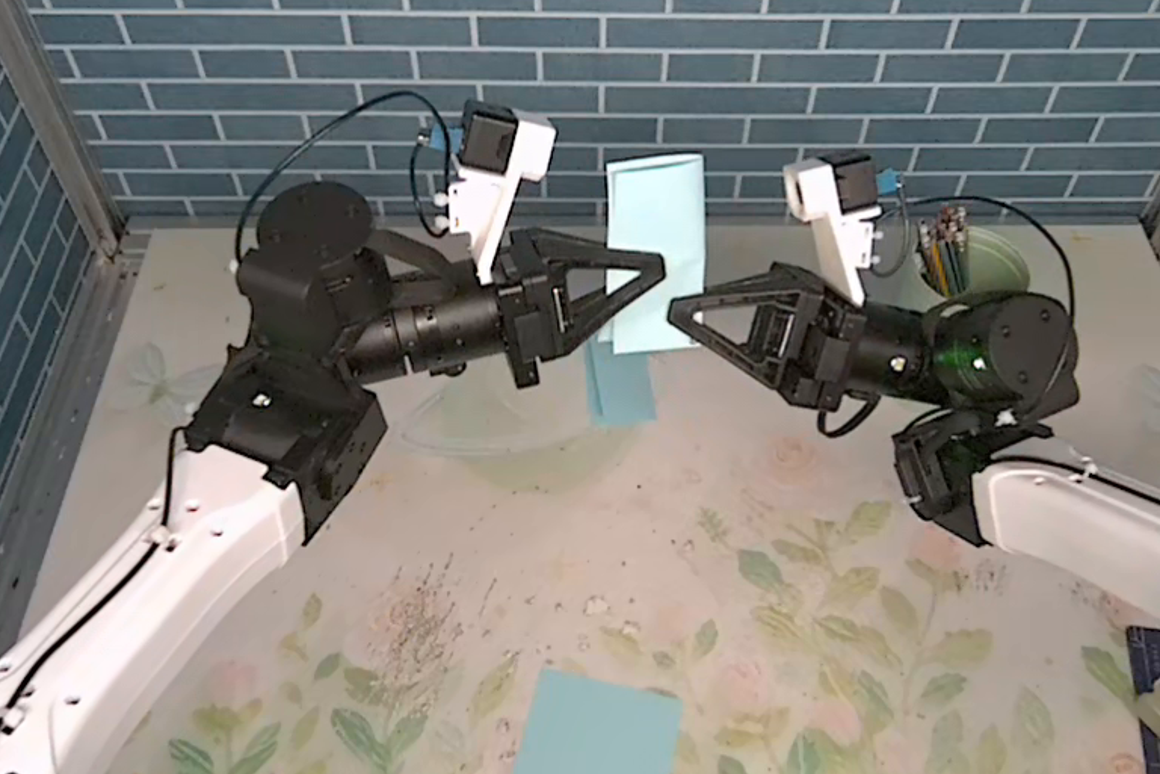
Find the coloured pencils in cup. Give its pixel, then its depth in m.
(940, 242), 0.981 m
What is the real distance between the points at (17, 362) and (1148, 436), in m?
1.111
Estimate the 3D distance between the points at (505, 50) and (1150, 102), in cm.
67.0
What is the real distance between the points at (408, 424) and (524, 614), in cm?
22.6
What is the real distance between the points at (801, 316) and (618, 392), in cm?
43.4
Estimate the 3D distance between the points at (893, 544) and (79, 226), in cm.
91.9
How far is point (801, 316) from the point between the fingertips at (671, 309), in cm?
7.7
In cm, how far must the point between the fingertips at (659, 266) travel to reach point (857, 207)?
12.2
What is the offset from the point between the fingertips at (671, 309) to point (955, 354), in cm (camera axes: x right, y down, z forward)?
16.1, 2.6, -2.8
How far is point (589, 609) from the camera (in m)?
0.943
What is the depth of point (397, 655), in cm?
91.7
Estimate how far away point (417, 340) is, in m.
0.603
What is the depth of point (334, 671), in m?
0.910
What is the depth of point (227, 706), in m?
0.892
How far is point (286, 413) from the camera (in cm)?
56.7
